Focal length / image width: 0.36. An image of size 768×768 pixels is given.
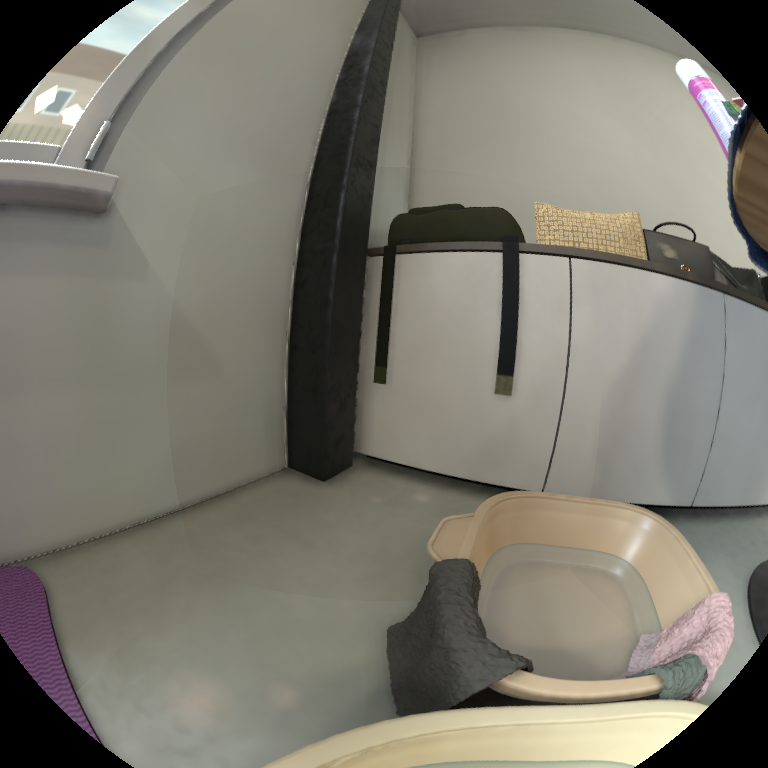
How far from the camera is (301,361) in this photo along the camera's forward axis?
0.533 m

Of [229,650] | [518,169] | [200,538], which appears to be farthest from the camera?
[518,169]

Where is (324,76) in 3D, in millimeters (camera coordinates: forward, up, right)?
(403, 848, -164)

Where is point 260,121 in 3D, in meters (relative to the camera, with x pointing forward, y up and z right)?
(0.331, 0.522, -0.246)

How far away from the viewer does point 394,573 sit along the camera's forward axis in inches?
11.76

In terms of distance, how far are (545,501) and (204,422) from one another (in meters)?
0.535

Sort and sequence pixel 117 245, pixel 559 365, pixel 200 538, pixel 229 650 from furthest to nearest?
pixel 559 365
pixel 200 538
pixel 117 245
pixel 229 650

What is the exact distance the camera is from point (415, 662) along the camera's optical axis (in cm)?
14.6

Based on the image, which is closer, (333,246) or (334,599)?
(334,599)

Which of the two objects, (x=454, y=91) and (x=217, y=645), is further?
(x=454, y=91)

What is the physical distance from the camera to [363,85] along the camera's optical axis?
41.1 centimetres

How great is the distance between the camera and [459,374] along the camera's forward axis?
52.3 centimetres

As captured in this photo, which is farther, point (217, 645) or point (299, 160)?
point (299, 160)

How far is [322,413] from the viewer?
1.701ft

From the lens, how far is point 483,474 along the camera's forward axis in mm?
513

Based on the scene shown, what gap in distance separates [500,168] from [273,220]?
35.68 inches

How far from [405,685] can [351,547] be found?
0.225m

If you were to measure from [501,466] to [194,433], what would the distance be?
22.11 inches

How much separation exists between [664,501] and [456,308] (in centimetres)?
62.4

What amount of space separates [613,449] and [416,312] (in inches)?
19.19

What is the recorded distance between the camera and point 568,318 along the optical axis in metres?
0.417

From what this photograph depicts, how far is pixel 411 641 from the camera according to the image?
0.166 metres

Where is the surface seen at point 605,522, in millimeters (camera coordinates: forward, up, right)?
(262, -192, 307)
